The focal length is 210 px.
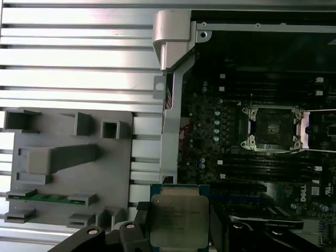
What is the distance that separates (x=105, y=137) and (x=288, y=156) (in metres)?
0.29

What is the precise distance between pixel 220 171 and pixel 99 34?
32.5cm

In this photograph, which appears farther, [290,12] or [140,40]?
[140,40]

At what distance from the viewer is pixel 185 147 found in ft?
1.10

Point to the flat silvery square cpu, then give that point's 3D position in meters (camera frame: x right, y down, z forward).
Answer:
(176,220), at (0.007, 0.067, 0.151)

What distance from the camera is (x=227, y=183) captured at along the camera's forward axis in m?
0.33

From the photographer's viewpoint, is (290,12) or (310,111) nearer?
(290,12)

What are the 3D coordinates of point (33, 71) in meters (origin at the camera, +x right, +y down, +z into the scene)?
(-0.251, -0.106, 0.388)

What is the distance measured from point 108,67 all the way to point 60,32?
0.11 m

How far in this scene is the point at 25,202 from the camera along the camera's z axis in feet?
1.22

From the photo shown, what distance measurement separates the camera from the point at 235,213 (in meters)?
0.28

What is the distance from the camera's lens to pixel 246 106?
336mm

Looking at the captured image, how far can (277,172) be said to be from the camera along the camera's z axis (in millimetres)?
328

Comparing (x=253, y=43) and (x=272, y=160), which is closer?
(x=253, y=43)

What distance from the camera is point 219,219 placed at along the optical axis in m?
0.12

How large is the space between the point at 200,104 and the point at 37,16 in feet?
1.15

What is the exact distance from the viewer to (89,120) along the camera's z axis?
366mm

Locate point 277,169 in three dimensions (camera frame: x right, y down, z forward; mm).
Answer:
(175, 65, 328)
